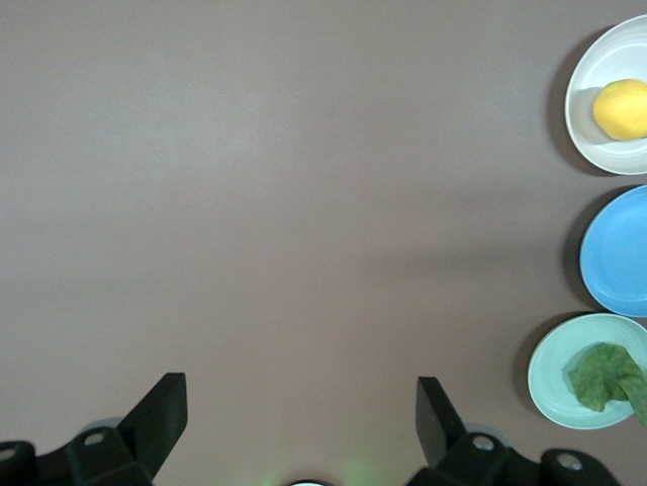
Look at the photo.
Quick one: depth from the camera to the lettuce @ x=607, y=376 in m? approximately 0.590 meters
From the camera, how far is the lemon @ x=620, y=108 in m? approximately 0.485 meters
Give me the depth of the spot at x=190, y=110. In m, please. approximately 0.551 meters
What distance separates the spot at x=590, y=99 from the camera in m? approximately 0.529 meters
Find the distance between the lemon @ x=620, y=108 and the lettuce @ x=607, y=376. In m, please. approximately 0.388 meters
